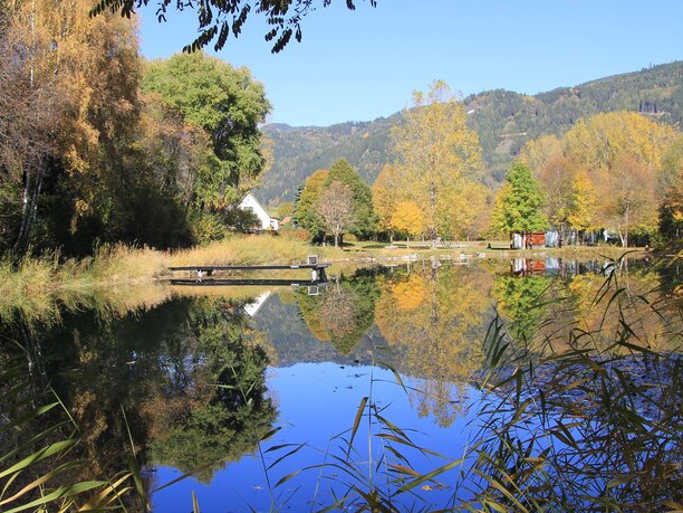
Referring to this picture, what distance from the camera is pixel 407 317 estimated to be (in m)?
12.8

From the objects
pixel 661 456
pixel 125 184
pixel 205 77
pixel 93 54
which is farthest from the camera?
pixel 205 77

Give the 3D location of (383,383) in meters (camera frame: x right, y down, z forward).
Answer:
(0.44, 1.36, 7.67)

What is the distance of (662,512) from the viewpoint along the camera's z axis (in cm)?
265

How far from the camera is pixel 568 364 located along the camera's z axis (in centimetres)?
383

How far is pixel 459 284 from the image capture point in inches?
809

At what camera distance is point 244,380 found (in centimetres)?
765

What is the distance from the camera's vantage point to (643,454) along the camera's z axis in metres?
4.15

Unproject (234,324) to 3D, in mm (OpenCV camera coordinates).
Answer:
(-1963, 1253, 12952)

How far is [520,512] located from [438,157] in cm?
4240

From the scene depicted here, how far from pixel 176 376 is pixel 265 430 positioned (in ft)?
8.08

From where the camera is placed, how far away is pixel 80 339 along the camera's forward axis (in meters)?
10.4

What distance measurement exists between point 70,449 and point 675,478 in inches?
147

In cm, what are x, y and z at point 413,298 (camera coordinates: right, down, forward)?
(164, 98, 1653)

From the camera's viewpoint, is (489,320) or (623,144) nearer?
(489,320)

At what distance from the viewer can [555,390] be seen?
12.6ft

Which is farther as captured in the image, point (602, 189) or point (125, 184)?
point (602, 189)

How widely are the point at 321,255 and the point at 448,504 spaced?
1514 inches

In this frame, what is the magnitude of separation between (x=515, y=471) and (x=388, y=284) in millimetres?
18496

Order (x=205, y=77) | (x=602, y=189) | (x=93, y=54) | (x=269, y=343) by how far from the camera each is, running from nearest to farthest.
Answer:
(x=269, y=343) < (x=93, y=54) < (x=205, y=77) < (x=602, y=189)

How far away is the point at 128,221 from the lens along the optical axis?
27.1m

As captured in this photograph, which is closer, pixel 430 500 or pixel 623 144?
pixel 430 500

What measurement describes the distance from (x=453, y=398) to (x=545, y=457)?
118 inches
